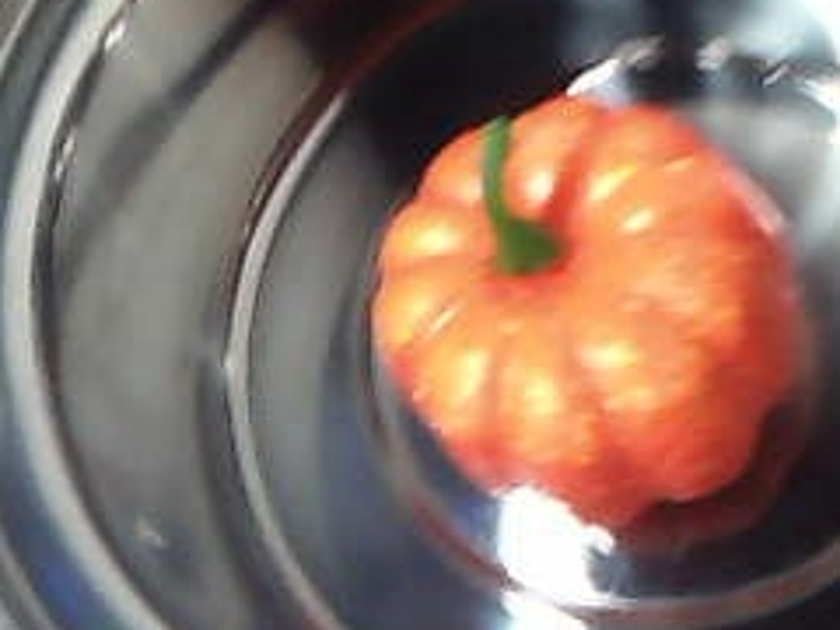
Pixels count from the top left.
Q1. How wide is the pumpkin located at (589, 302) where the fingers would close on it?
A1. Around 8cm, I'd say.

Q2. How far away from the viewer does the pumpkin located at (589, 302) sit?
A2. 27cm from the camera.

